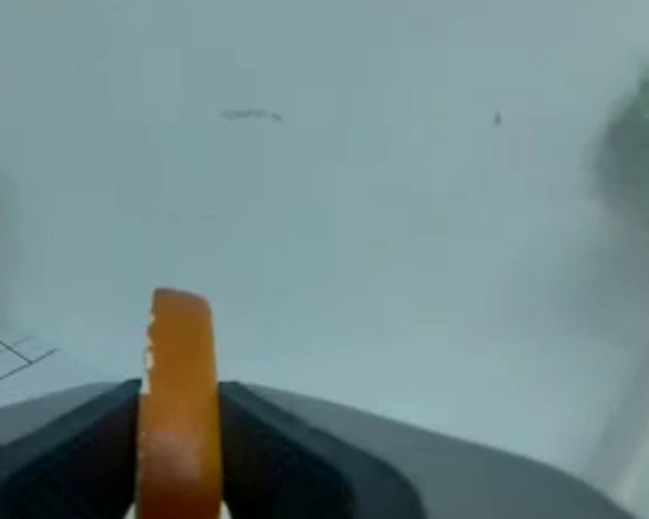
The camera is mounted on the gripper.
Question: How far is the surface at (508, 279) from where the picture was taken, in millimetres?
Answer: 269 mm

Question: Which one is closer up, the surface at (39, 431) or the bread at (183, 395)?
Answer: The surface at (39, 431)

Question: Of the surface at (169, 44) and the surface at (183, 496), which lies nearer to the camera?
Answer: The surface at (183, 496)

Question: how far away is the surface at (152, 63) from the camera in this shot
[millimetres]
Answer: 265 mm

Question: Work out how far the surface at (97, 3) is from the camera's viewpoint. [millimetres]
Answer: 253 mm

Question: Estimate the distance from the camera to the surface at (412, 270). [millimetres]
Answer: 278 mm

Question: Using depth, how far is the surface at (183, 496) from the bread at (183, 395), in millimetres?
Answer: 29 mm

